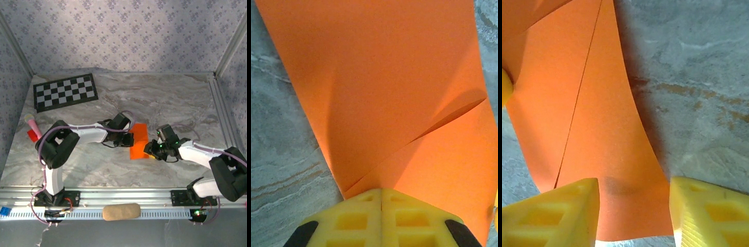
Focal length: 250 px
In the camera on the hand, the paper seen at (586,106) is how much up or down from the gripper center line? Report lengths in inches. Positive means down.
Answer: -0.9
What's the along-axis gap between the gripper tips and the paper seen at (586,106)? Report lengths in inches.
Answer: 0.8
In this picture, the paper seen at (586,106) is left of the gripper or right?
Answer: left
